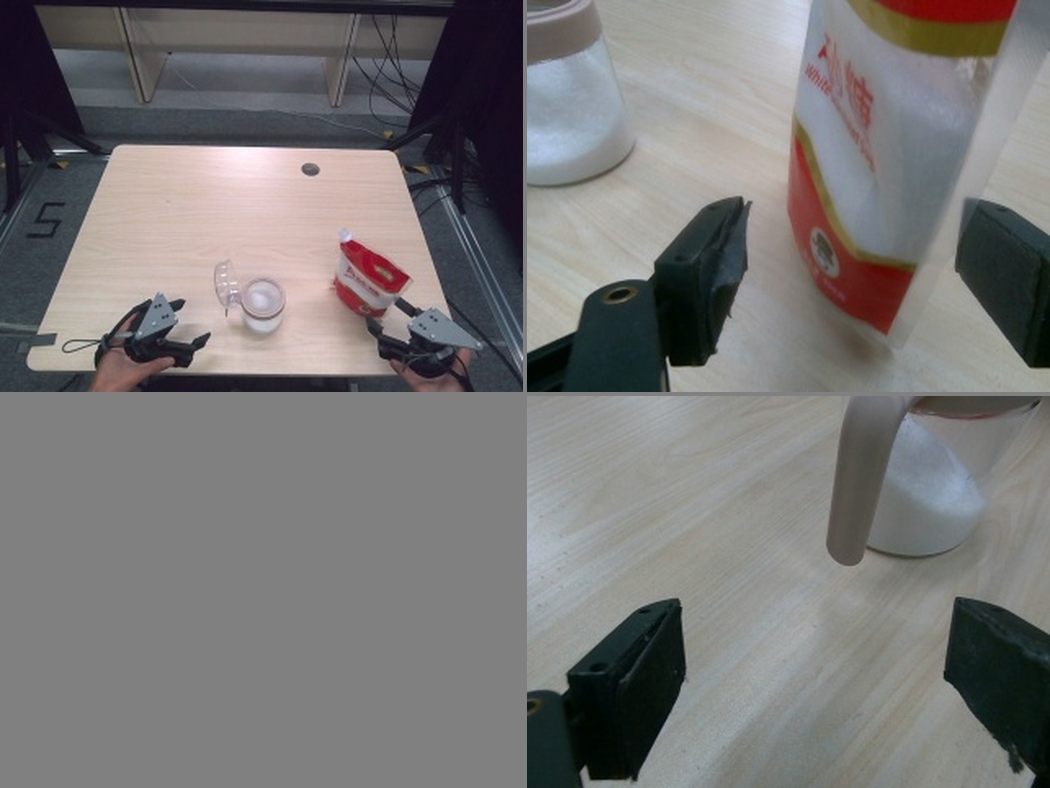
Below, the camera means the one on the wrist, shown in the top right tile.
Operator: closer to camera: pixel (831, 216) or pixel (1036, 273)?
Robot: That would be pixel (1036, 273).
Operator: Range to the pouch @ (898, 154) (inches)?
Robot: Looks like 3.6 inches.
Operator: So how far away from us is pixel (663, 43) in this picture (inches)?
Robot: Around 15.0 inches.
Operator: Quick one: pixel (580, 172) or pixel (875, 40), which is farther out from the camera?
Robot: Pixel (580, 172) is further away.
